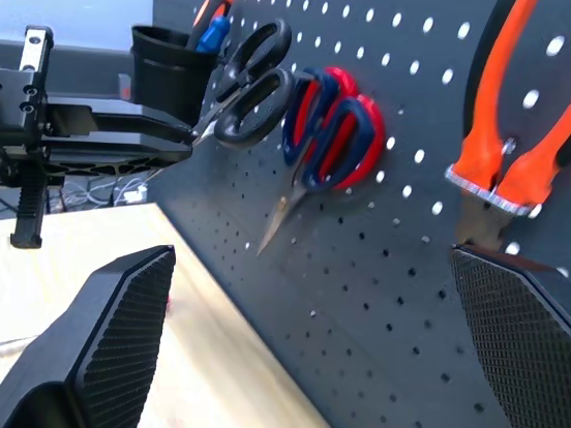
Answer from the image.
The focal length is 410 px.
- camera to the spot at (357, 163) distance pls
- 273 mm
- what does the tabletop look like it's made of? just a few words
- light-coloured wood
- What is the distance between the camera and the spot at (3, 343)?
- 372 mm
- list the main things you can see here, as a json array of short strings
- ["pegboard", "scissors", "orange-handled tool", "black cup", "table", "cables", "robot gripper"]
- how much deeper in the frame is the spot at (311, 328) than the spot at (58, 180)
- 146 mm
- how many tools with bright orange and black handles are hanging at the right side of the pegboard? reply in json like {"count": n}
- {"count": 1}
